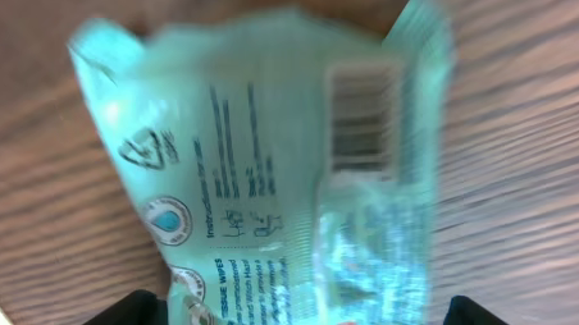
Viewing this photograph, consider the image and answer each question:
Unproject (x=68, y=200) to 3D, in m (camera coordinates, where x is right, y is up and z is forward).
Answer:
(-0.069, -0.012, 0.131)

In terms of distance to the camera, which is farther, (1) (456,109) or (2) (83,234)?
(2) (83,234)

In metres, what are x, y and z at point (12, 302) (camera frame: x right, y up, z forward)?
(-0.100, -0.051, 0.151)

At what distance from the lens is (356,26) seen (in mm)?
101

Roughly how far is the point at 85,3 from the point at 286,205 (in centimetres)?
7.2

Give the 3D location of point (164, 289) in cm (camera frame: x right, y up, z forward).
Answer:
(-4.2, -4.3, 14.1)

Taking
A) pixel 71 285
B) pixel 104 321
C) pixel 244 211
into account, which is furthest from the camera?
pixel 71 285

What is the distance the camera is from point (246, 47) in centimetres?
9.2

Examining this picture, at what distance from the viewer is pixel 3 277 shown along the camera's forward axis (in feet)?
0.480

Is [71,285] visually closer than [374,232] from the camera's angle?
No

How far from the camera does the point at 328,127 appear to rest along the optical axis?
0.296 feet

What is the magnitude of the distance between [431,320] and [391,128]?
3.02 inches

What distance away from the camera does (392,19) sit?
3.92 inches

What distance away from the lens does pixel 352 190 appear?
0.313 feet

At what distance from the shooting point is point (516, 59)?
100 mm

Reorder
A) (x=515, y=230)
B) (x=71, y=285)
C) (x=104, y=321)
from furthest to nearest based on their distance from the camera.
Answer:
1. (x=71, y=285)
2. (x=515, y=230)
3. (x=104, y=321)

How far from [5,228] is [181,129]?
0.088m

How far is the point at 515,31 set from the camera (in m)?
0.097

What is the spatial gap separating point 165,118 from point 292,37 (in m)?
0.033

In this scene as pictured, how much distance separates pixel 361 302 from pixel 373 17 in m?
0.072

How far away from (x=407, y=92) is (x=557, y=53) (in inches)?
1.65

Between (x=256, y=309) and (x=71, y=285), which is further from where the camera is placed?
(x=71, y=285)

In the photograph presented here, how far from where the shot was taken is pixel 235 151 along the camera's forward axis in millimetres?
92
